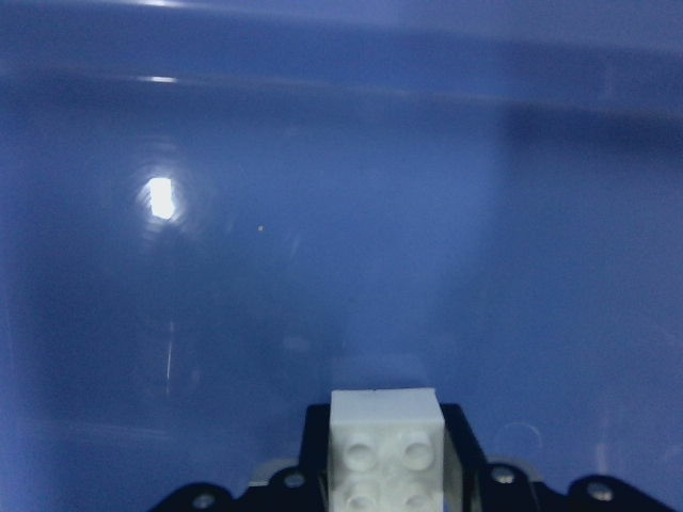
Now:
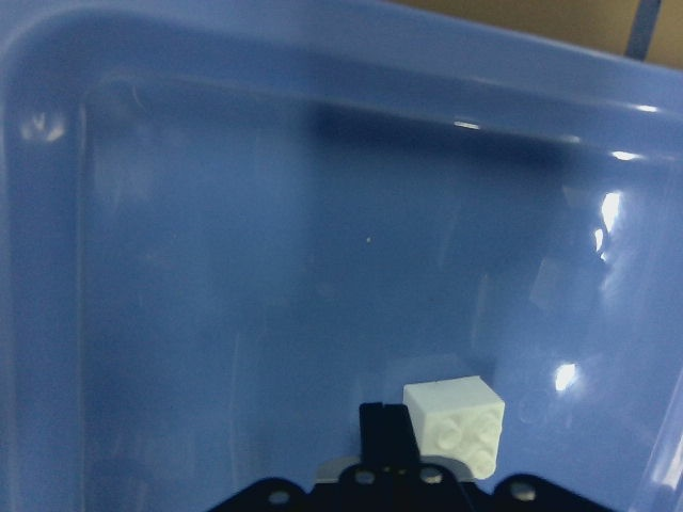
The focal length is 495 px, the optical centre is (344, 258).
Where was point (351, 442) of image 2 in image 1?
[280, 454]
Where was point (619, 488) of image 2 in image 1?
out of view
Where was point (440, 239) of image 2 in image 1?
[357, 220]
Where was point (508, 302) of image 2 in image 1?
[461, 298]
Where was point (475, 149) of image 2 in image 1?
[388, 112]
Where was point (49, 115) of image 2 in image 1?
out of view
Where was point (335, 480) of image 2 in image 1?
on the gripper
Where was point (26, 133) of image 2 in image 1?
out of view
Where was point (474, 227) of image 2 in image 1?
[400, 205]
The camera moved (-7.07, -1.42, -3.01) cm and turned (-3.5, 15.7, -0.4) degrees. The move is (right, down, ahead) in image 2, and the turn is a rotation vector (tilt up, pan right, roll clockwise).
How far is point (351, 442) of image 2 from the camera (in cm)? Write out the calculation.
Match in image 1: (280, 454)
Lens distortion: small
Without the rotation = (280, 454) rotated by (3.5, -15.7, 0.4) degrees = (135, 432)
Shift in x = 135 - 351 = -216 px
Pixels from centre = 135 - 344 = -209 px
Depth = (focal length * move right - pixels from centre * move ahead) / shift = (495 * (-7.07) - (-209) * (-3.01)) / (-216) = (-3499.65 - 629.09) / (-216) = -4128.74 / (-216) = 19.1 cm
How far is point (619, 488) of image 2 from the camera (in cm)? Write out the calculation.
Match in image 1: out of view, so can't triangulate
Depth: about 24.7 cm
